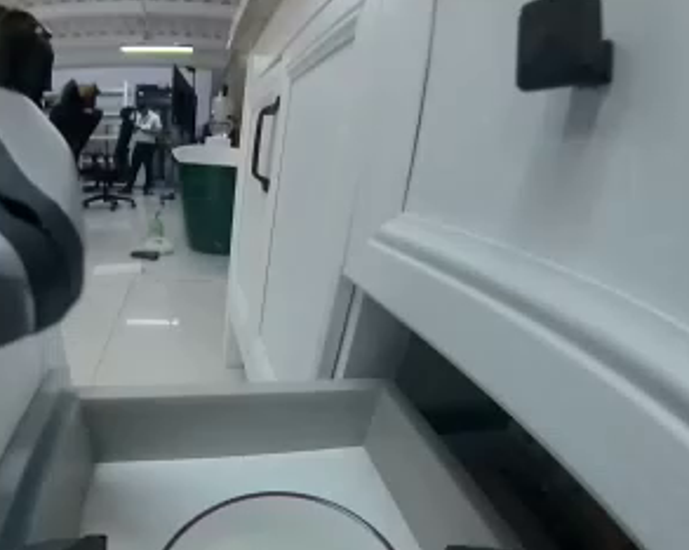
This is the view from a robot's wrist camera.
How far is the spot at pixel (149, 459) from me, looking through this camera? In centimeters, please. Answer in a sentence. The range from the camera to the spot at pixel (149, 459) is 19.3 cm.
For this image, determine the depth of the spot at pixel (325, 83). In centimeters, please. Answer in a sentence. Along the camera's viewing axis, the spot at pixel (325, 83) is 30.9 cm out.
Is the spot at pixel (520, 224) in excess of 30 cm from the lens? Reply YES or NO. NO
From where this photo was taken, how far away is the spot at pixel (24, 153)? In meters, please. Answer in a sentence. The depth of the spot at pixel (24, 153) is 0.060 m.
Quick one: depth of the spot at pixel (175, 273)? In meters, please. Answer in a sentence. The distance from the camera to the spot at pixel (175, 273) is 1.733 m.
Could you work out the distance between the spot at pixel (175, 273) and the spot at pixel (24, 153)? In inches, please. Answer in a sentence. The distance from the spot at pixel (175, 273) to the spot at pixel (24, 153) is 73.0 in.
